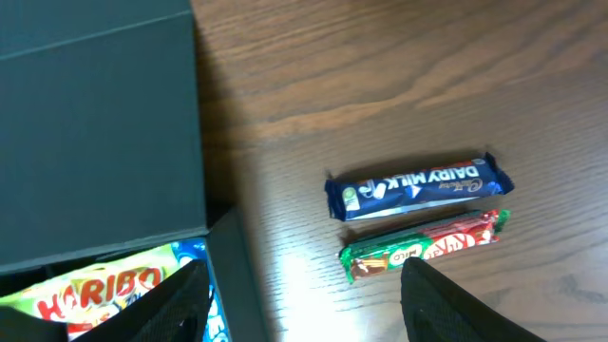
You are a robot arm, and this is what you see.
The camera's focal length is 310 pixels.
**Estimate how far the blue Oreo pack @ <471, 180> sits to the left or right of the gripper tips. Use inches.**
5.2 inches right

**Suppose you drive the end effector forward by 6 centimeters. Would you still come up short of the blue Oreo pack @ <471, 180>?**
yes

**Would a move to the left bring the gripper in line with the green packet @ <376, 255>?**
no

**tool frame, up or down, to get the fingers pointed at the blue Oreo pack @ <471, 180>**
down

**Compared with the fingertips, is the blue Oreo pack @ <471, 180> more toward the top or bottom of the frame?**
top

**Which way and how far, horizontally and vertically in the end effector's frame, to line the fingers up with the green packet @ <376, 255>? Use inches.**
2.4 inches right; 3.9 inches down

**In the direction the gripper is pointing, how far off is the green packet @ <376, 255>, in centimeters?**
about 13.2 centimeters

